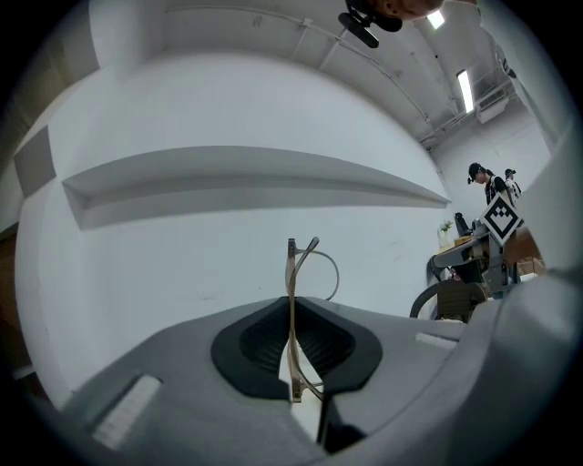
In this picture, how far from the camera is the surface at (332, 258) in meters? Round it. 0.60 meters.
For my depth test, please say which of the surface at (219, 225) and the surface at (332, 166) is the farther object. The surface at (332, 166).
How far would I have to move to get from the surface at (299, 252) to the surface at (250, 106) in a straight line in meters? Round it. 0.64 meters.
